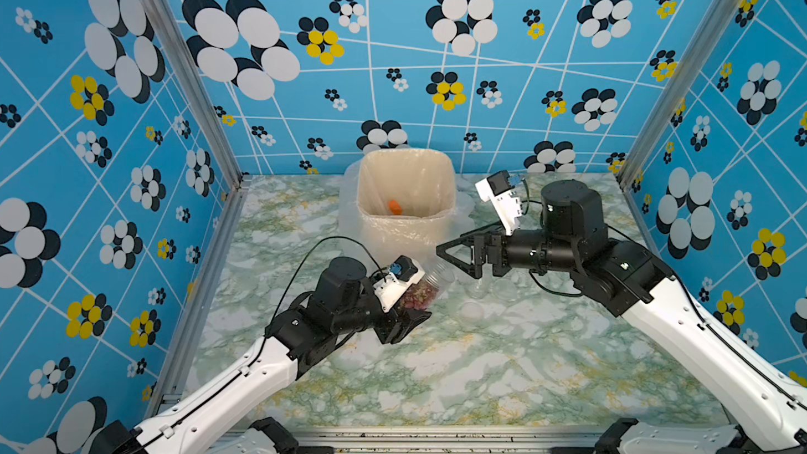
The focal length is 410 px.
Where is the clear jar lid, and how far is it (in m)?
(471, 310), 0.960 m
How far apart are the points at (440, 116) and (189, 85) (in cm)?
63.4
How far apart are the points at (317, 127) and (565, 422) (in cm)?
92.0
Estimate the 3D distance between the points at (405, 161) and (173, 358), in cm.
70.1
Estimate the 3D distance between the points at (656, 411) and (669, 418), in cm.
2.4
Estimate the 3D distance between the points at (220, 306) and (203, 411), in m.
0.558
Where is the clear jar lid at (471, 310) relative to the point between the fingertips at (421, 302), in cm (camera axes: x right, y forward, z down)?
12.5, 20.6, 6.4
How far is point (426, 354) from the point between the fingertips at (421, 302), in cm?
20.3
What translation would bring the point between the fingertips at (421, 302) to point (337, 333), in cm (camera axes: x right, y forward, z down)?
-12.9, -15.8, 1.1
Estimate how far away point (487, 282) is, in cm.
100.3
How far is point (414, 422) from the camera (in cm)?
80.9
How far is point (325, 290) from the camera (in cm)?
58.5
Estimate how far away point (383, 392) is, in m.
0.842
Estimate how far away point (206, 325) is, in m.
0.940
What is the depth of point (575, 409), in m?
0.820
